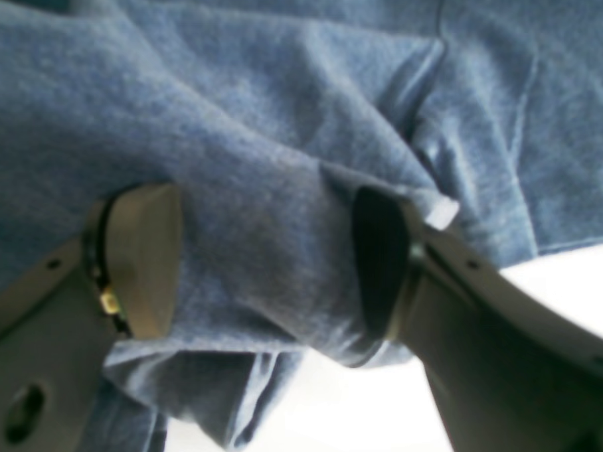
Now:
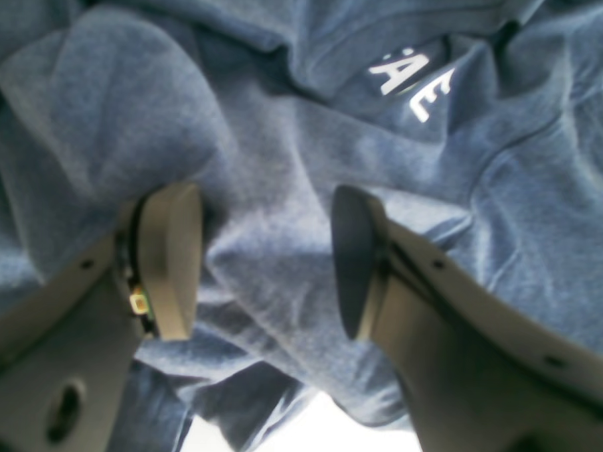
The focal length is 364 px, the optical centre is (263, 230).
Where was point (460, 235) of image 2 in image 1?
[436, 70]
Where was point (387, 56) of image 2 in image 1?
out of view
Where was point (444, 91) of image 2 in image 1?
out of view
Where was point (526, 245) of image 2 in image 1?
[547, 49]
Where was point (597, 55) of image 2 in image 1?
out of view
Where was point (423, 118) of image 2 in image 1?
out of view
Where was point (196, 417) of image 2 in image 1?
[177, 415]
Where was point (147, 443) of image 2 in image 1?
out of view
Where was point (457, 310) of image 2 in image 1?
on the gripper
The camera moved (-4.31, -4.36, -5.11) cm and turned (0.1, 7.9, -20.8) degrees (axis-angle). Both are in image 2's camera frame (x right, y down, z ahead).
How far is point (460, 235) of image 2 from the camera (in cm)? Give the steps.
Match in image 1: (436, 70)
Lens distortion: small
With the camera's turn undone = (436, 70) rotated by (-0.1, -7.9, 20.8) degrees = (420, 139)
Parallax in y = 139 − 235 = -96 px
Pixels from centre = 139 − 230 = -91 px
Depth = (focal length × move down − pixels from centre × move ahead) ÷ parallax = (364 × (-4.36) − (-91) × (-5.11)) ÷ (-96) = (-1587.04 − 465.01) ÷ (-96) = -2052.05 ÷ (-96) = 21.4 cm
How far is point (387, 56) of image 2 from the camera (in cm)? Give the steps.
Match in image 1: out of view, so can't triangulate
Depth by eye ≈ 24.0 cm
